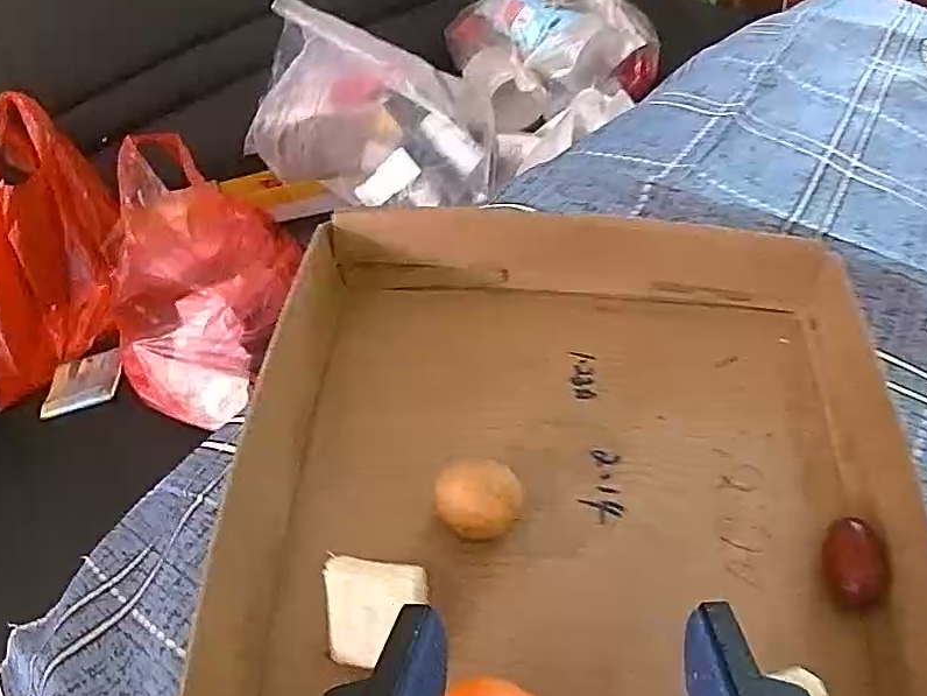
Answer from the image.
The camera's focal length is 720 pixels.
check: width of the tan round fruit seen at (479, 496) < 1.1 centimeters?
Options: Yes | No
No
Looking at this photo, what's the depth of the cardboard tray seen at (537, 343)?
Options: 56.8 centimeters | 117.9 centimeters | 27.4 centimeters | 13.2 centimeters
27.4 centimeters
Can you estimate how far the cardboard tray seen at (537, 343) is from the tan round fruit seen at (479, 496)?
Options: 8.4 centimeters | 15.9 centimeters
8.4 centimeters
